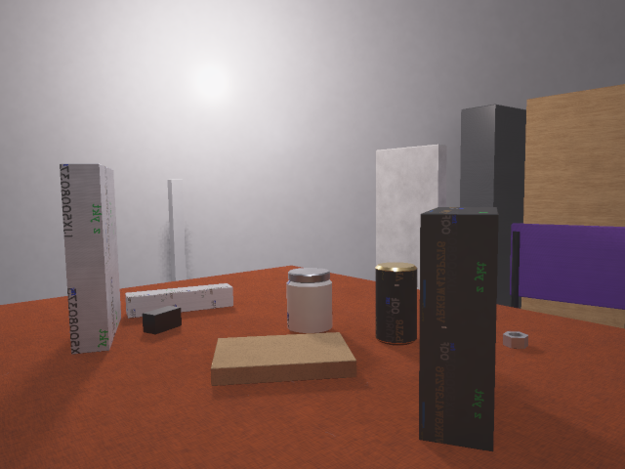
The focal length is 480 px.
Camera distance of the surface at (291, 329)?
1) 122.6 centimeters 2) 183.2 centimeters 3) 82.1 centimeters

3

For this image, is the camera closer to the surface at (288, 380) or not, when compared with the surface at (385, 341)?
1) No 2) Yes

2

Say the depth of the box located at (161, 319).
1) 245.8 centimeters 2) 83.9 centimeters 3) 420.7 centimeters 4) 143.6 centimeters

2

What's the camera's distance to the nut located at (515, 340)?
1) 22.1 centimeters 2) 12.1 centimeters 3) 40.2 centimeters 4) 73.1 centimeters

4

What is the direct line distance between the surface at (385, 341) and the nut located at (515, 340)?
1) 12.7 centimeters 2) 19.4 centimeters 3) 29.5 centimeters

2

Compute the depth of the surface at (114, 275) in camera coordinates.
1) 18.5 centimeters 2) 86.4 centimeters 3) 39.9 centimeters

2

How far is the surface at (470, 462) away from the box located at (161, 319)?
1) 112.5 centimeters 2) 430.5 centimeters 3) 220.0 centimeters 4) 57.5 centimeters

4

